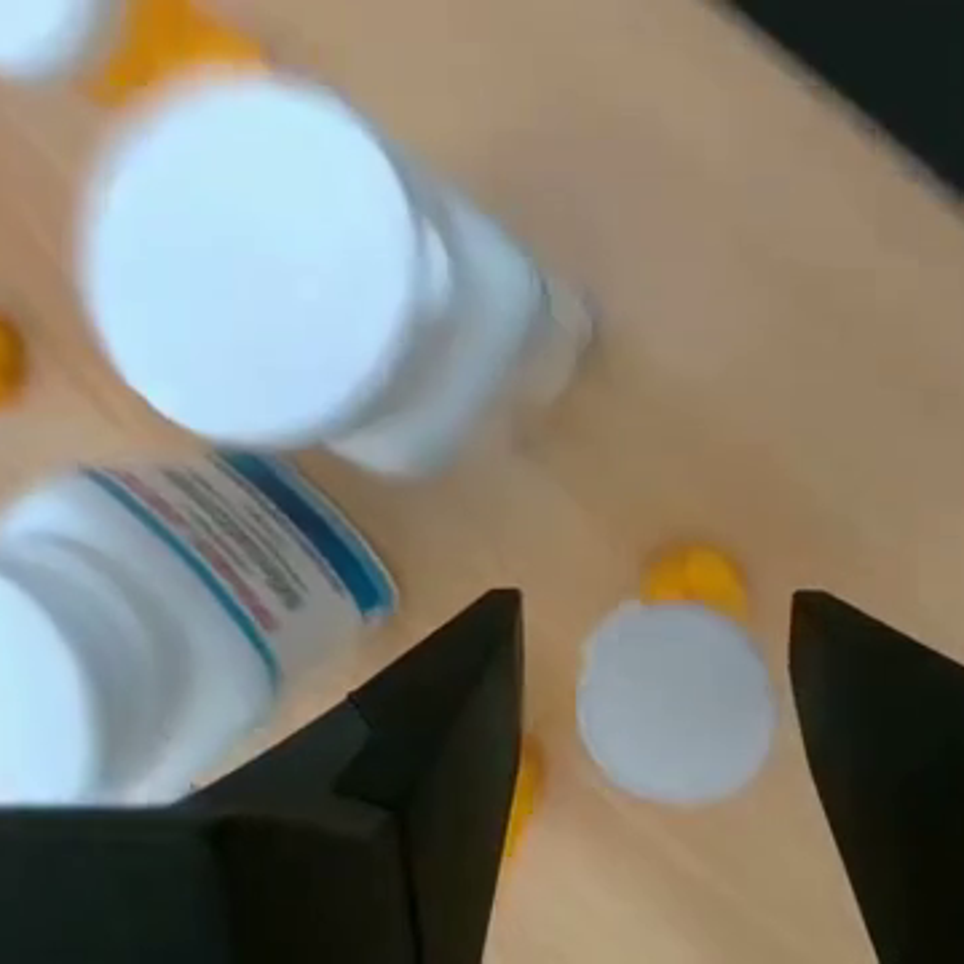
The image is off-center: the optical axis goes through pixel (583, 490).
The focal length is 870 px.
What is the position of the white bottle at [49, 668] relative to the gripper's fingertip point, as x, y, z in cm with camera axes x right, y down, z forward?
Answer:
-7.3, 0.2, -0.8
